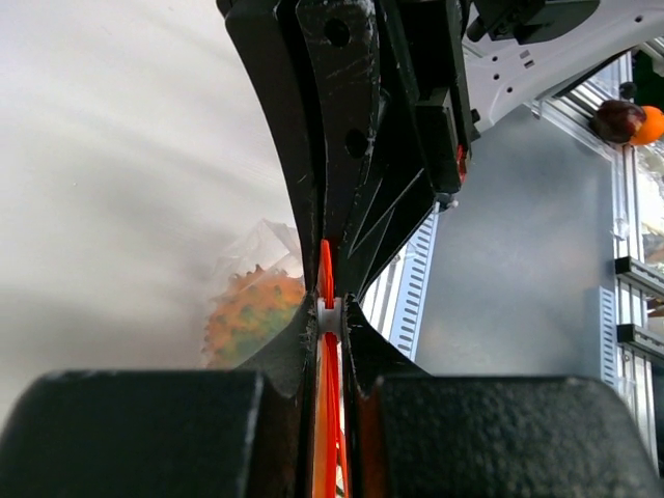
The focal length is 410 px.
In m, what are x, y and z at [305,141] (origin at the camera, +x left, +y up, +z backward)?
(0.011, 0.041, -0.150)

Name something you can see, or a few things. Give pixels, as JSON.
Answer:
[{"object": "orange pineapple", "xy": [251, 315]}]

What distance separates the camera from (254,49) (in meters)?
0.14

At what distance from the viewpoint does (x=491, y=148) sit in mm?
650

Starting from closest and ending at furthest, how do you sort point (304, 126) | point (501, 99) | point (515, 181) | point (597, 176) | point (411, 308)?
point (304, 126) < point (501, 99) < point (411, 308) < point (515, 181) < point (597, 176)

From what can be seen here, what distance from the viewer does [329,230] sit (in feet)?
0.51

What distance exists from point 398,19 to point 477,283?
0.48 metres

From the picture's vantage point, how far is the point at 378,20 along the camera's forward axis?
0.12 m

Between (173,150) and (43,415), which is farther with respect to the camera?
(173,150)

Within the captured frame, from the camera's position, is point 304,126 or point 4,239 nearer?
point 304,126

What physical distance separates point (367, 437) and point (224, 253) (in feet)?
1.30

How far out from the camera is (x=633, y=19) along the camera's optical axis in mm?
343

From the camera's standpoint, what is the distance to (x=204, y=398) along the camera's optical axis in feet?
0.11

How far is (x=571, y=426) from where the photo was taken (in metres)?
0.03

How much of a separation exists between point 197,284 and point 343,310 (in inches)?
12.30

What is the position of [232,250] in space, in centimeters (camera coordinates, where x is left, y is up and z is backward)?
(10.9, 0.2, -43.0)

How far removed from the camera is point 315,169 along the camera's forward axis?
0.504 ft

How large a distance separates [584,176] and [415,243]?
0.43m
